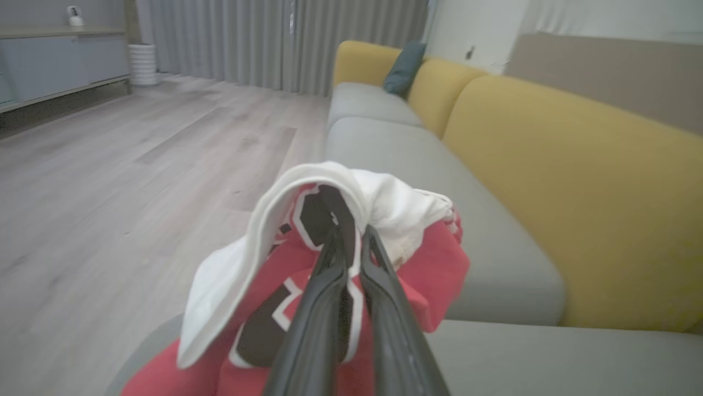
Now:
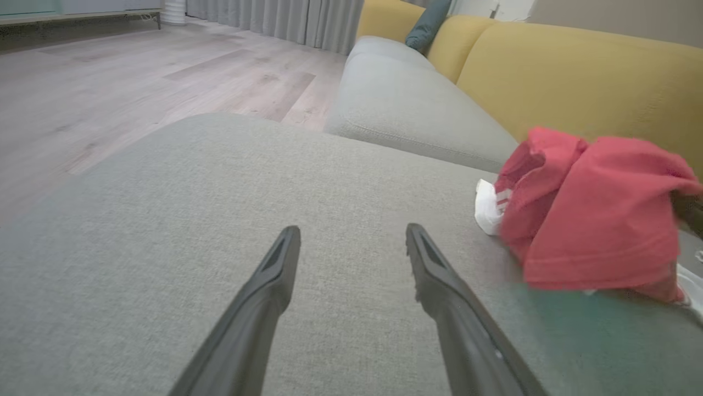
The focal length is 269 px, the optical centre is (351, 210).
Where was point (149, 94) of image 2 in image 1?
[119, 190]
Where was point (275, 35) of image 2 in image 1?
[252, 83]
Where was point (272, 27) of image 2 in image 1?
[247, 76]
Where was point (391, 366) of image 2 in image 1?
out of view
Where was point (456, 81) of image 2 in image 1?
[442, 137]
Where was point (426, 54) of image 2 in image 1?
[406, 97]
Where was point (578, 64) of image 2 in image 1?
[591, 155]
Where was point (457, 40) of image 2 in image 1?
[439, 91]
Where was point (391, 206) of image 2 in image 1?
out of view
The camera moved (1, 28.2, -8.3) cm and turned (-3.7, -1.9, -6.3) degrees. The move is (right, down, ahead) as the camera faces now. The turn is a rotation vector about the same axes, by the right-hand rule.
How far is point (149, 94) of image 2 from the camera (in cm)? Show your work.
Same point in image 1: (119, 190)
Lens distortion: too large to triangulate
Depth by eye ~ 124.5 cm
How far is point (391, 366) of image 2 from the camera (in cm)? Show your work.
Same point in image 1: out of view, so can't triangulate
Depth by eye ~ 17.3 cm
